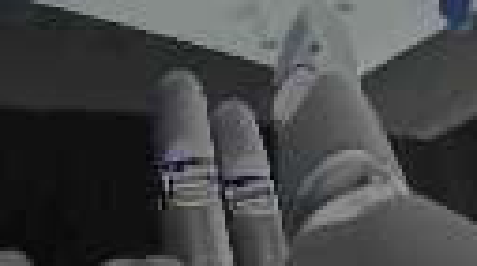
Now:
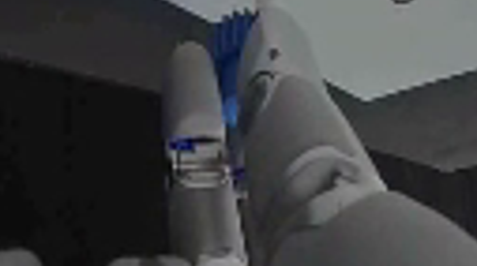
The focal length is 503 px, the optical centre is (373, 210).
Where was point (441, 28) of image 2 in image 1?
[380, 20]
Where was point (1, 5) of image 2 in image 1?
[86, 73]
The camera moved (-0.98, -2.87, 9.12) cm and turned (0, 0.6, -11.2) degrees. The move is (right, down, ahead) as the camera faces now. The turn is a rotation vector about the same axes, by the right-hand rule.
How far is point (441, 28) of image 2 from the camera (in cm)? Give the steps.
Same point in image 1: (380, 20)
Lens distortion: too large to triangulate
Estimated depth ≈ 21.7 cm
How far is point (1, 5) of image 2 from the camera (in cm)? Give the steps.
Same point in image 1: (86, 73)
Lens distortion: too large to triangulate
Estimated depth ≈ 13.8 cm
